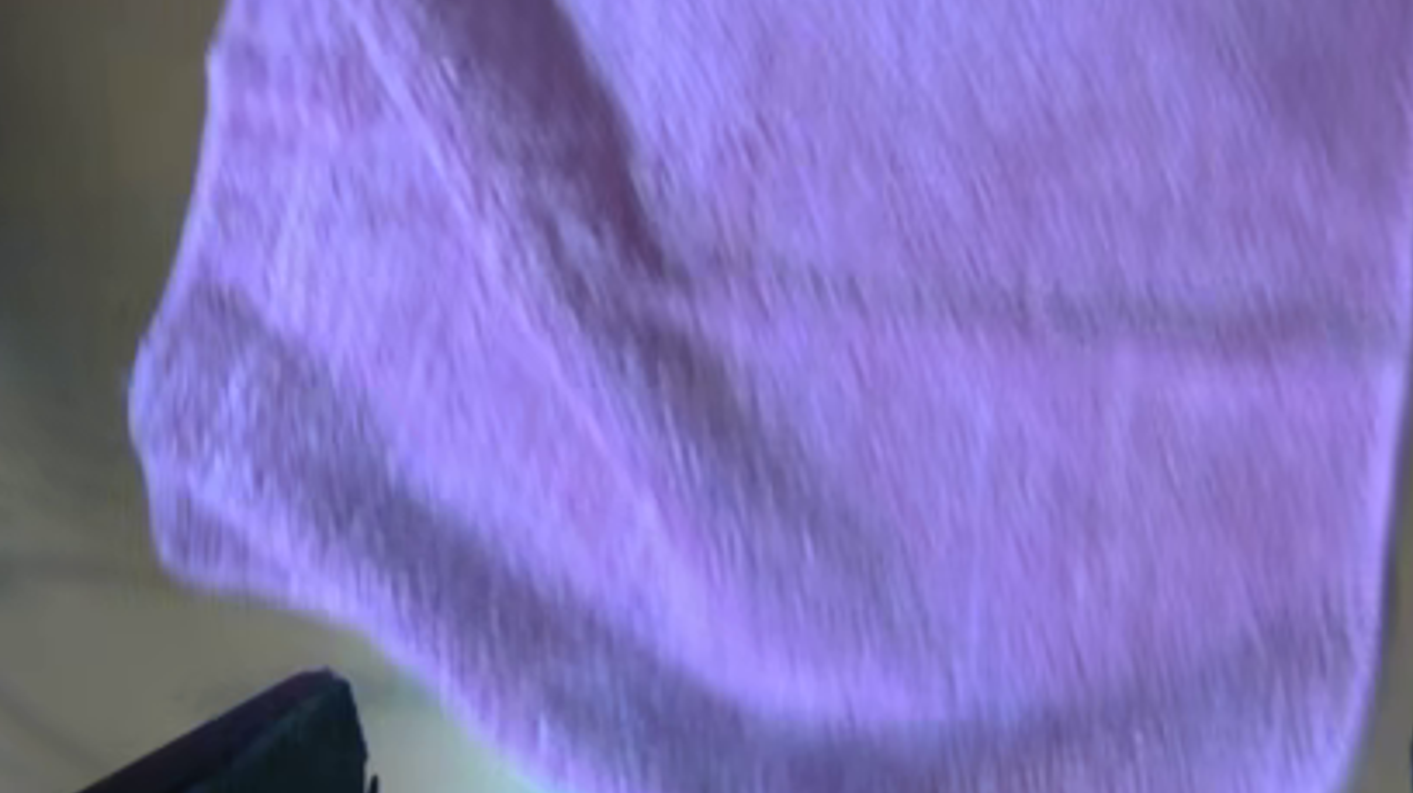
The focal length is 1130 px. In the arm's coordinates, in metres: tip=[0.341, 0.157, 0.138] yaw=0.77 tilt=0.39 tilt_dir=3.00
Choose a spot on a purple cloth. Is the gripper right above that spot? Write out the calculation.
Purple cloth: pixel (780, 361)
Going straight down, the gripper lands at: (1047, 422)
Gap right in the picture ≈ -0.060 m
Gap up in the picture ≈ 0.011 m
Picture right, in the arm's axes = (cos(yaw), sin(yaw)) = (cos(0.77), sin(0.77)) = (0.718, 0.696)
Picture up, in the arm's axes = (-sin(yaw), cos(yaw)) = (-0.696, 0.718)
Move = gap right × picture right + gap up × picture up = -0.060 × (0.718, 0.696) + 0.011 × (-0.696, 0.718) = (-0.051, -0.034) m
Target = tip + move = (0.341, 0.157) + (-0.051, -0.034) = (0.290, 0.123) m
Distance to move = √((-0.051)² + (-0.034)²) = 0.061 m
Lined up (within 0.02 m)? 0.061 ≥ 0.02, so no
